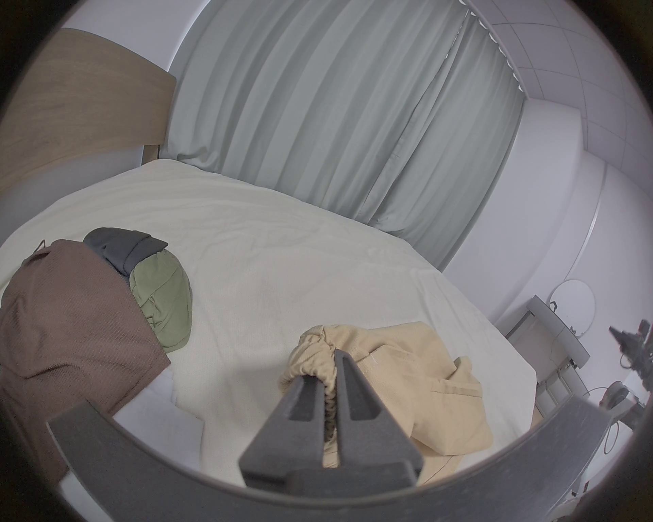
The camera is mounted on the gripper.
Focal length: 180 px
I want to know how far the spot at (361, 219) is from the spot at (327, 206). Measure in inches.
~11.7 inches

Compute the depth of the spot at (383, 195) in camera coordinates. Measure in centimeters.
~121.7 centimeters

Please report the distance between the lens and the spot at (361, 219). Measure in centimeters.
~133.8 centimeters

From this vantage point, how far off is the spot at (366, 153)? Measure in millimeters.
~1062 millimeters

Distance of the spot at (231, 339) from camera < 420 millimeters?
yep

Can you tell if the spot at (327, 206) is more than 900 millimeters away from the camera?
yep

